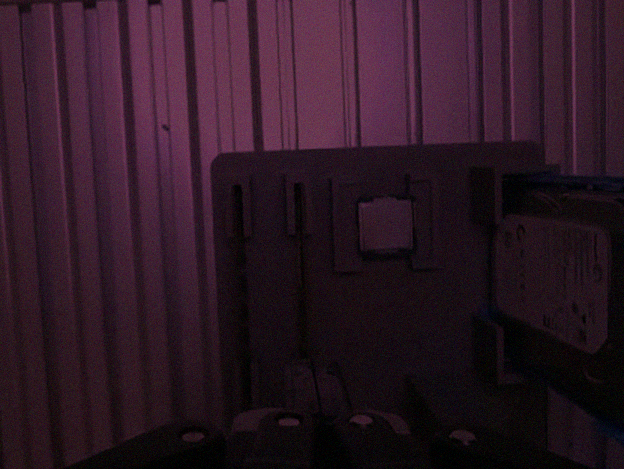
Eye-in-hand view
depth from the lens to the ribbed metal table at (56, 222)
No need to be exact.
371 millimetres.

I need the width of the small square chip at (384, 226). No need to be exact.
34 millimetres.

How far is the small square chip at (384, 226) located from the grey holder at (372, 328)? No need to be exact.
66 millimetres.

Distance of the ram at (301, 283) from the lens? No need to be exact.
366 millimetres.

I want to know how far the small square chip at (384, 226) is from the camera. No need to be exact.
356 millimetres.

